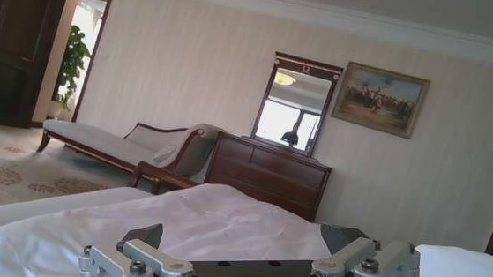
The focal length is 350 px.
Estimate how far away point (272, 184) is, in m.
3.308
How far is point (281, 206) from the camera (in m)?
3.271
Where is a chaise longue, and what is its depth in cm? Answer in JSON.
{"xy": [180, 151], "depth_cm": 331.3}
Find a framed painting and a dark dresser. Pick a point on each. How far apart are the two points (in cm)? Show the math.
Framed painting: at (382, 100), depth ≈ 347.2 cm
Dark dresser: at (273, 175), depth ≈ 330.7 cm
Difference across the image ≈ 133.7 cm
Depth difference = 347.2 - 330.7 = 16.5 cm
Total distance = √(difference across the image² + depth difference²) = √(133.7² + 16.5²) = 134.7 cm
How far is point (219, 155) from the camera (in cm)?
348.1
